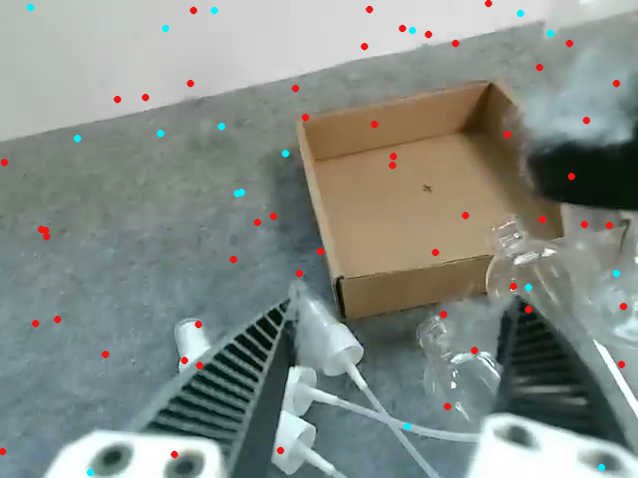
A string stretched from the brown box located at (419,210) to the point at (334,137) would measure 85 mm.
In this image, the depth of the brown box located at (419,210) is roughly 303 mm.
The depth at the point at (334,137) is 335 mm.
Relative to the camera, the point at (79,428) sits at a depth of 230 mm.
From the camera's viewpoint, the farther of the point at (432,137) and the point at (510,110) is the point at (432,137).
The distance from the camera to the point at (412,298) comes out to 246 mm.
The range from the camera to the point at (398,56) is 451 mm.
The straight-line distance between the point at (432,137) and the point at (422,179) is 49 mm.
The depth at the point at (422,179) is 322 mm.
